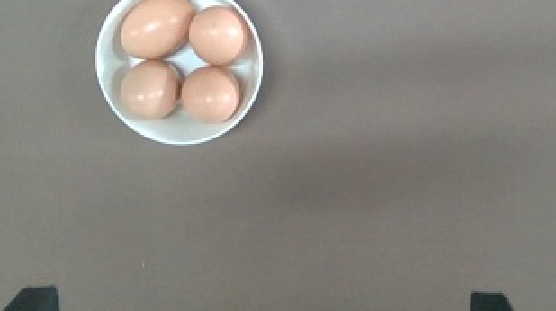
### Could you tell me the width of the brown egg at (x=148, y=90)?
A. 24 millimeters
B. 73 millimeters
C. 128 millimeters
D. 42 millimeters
D

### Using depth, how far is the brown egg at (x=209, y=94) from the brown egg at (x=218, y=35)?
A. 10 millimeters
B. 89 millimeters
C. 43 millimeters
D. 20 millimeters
C

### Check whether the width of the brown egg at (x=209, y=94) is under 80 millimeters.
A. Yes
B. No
A

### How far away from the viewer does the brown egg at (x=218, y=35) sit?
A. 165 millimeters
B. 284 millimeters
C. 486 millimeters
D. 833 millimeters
C

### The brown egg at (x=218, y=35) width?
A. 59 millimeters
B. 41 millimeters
B

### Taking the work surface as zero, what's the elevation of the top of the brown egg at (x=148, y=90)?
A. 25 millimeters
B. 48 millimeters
B

